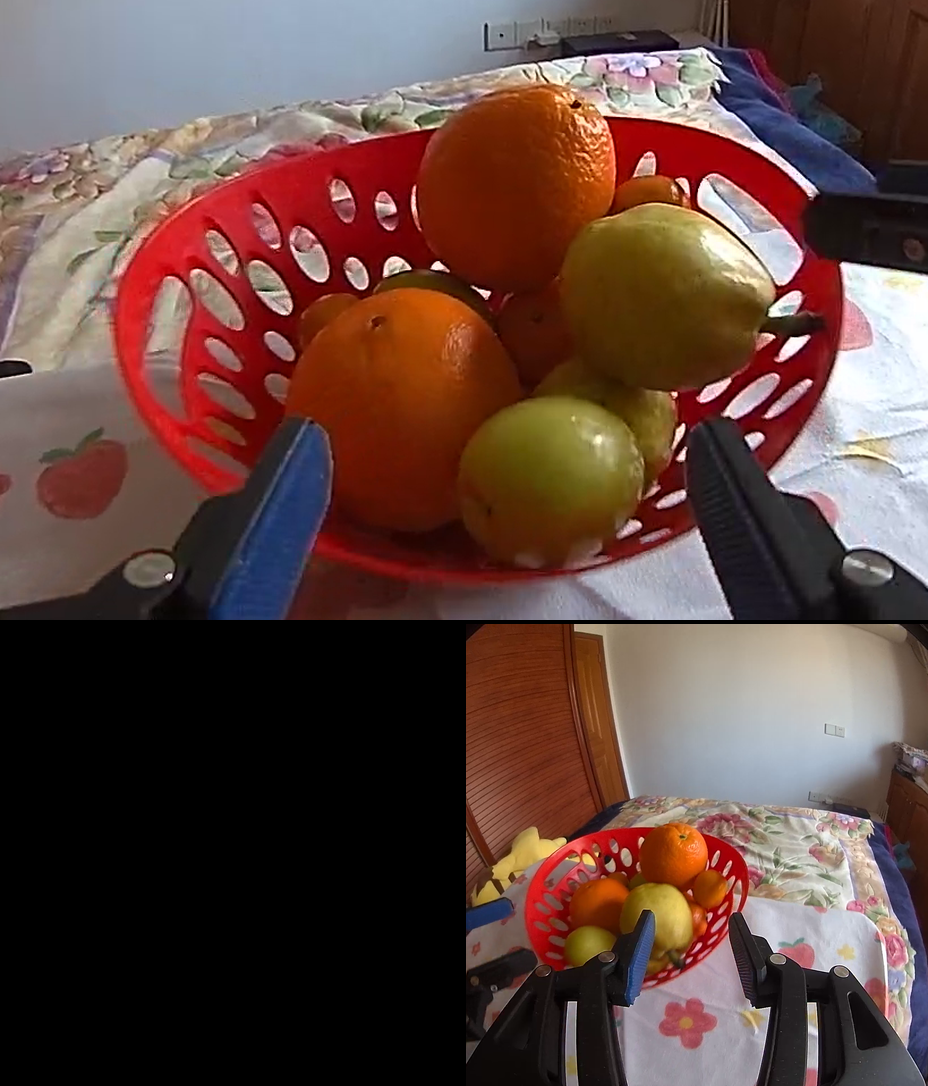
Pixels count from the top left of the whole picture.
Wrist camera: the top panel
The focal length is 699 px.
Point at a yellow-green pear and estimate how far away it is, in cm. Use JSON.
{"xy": [664, 292], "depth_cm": 20.0}
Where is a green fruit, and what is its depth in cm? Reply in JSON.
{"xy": [551, 491], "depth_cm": 17.3}
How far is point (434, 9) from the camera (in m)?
1.882
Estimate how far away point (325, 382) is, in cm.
20.7
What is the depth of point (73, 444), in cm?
27.3
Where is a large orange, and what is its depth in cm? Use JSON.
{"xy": [517, 190], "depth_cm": 25.8}
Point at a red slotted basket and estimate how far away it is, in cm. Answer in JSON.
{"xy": [200, 247], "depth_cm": 25.2}
